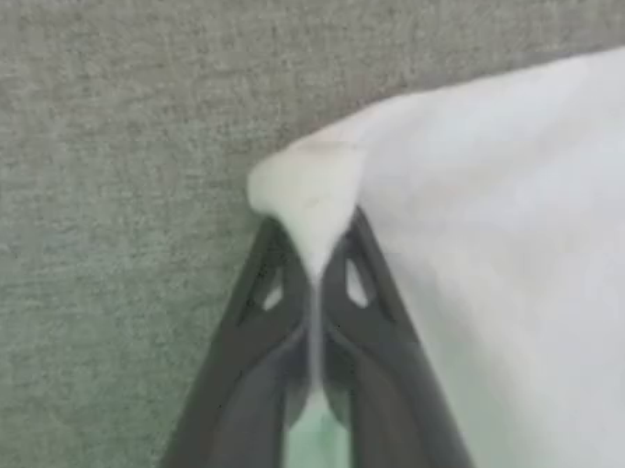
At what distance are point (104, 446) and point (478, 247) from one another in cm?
6.4

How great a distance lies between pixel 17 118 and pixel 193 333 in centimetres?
4.1

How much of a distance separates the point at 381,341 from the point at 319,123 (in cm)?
3.5

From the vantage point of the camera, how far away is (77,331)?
0.103 meters

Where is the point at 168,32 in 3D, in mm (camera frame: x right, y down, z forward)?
(-21, -29, 97)

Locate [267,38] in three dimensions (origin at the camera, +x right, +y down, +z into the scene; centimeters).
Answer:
(-0.6, -2.8, 9.7)

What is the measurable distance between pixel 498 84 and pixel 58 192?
67 mm

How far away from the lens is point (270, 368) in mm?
77

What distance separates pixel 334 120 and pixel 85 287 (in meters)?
0.044

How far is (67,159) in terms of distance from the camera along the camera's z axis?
3.91 inches

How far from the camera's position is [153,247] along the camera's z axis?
10.1 centimetres

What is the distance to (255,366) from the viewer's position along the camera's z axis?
77 mm

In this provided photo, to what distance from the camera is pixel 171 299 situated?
10.2 centimetres

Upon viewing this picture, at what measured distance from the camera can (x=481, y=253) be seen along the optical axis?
10.4cm

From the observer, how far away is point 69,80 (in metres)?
0.098

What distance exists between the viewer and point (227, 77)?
0.098 metres

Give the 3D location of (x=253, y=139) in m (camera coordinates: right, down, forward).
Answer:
(-0.009, -0.014, 0.098)
